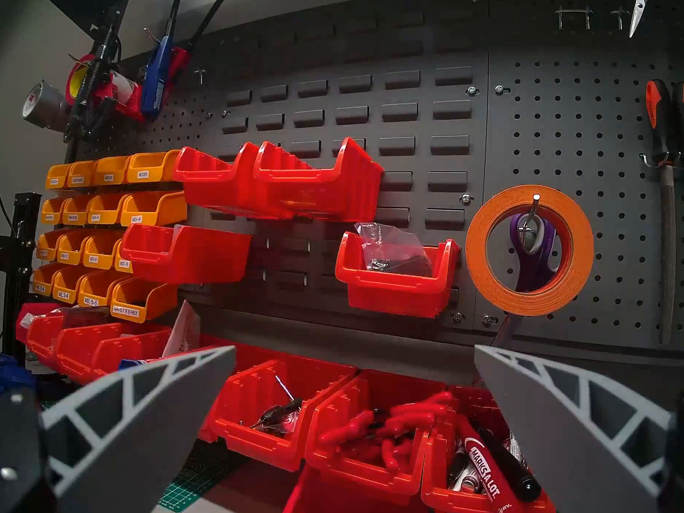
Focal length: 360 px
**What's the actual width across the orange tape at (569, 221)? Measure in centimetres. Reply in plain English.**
I'd say 11.1 centimeters.

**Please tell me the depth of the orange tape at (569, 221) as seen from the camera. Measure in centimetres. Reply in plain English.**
It's roughly 29.9 centimeters from the lens.

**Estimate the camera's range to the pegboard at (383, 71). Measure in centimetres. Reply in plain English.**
Maybe 51.7 centimeters.

